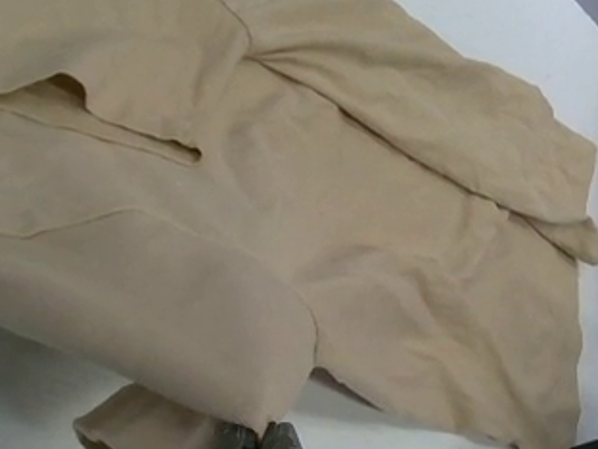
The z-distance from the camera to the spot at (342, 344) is 44.6 cm.
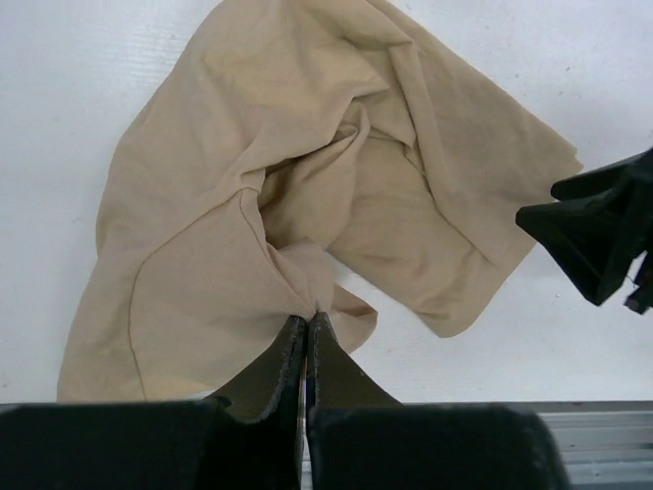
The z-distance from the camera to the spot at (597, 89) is 32.4 cm.
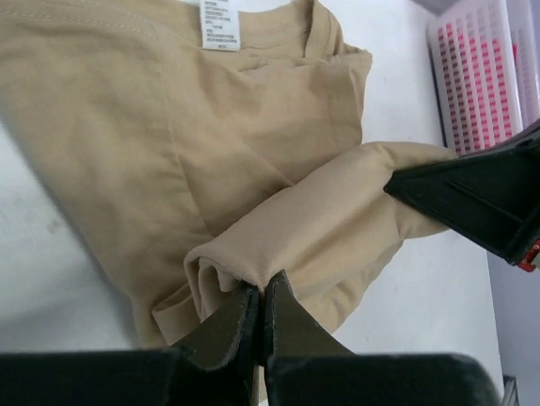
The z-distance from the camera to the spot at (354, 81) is 28.5 cm.
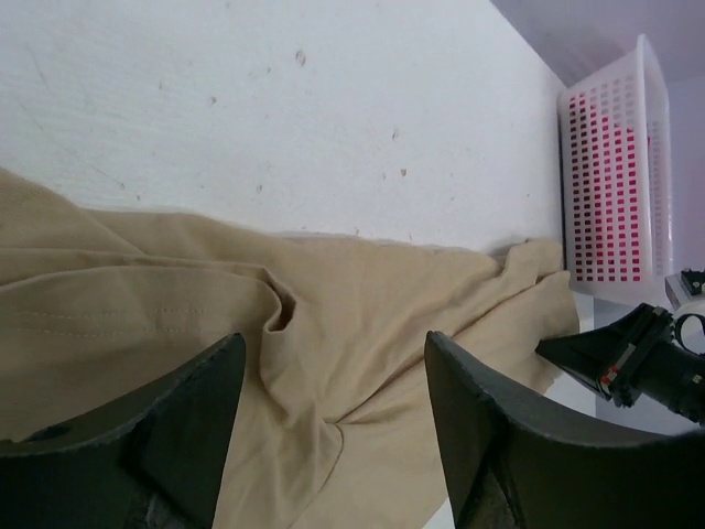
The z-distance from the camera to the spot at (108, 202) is 16.3 cm.
